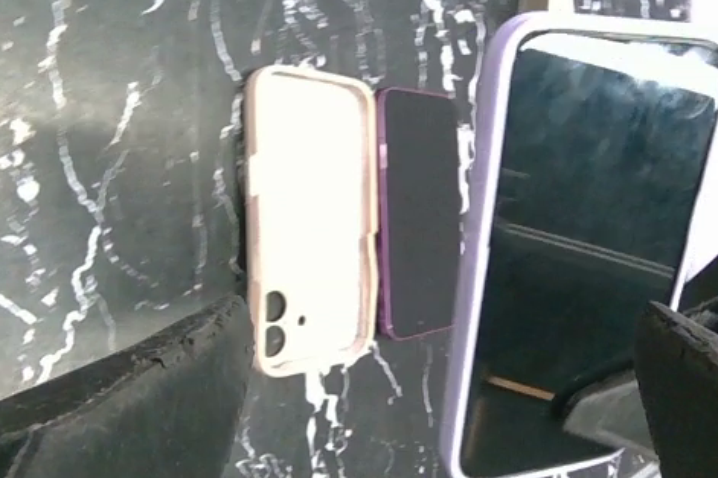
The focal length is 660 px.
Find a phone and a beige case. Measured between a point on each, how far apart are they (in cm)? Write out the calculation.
Phone: at (599, 87), depth ≈ 17.2 cm
Beige case: at (308, 114), depth ≈ 33.8 cm
Difference in the image plane ≈ 11.4 cm
Depth difference = 33.8 - 17.2 = 16.6 cm
Straight-line distance = sqrt(difference in the image plane^2 + depth difference^2) = sqrt(11.4^2 + 16.6^2) = 20.1 cm
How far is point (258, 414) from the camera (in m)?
0.325
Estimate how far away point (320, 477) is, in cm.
35.6
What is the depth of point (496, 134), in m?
0.167
